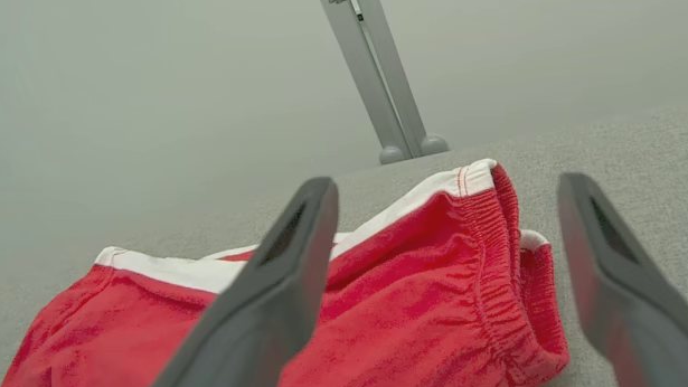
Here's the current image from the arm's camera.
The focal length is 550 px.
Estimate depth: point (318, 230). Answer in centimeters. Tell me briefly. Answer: The distance between the lens and point (318, 230) is 10.0 centimeters.
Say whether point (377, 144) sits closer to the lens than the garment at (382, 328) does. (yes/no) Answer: no
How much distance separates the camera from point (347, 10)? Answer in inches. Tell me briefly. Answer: The distance between the lens and point (347, 10) is 29.2 inches.
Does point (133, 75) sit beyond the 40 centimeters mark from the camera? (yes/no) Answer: yes
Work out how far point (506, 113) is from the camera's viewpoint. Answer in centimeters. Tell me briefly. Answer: The distance between the lens and point (506, 113) is 76.2 centimeters.
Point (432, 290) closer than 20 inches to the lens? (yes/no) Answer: yes
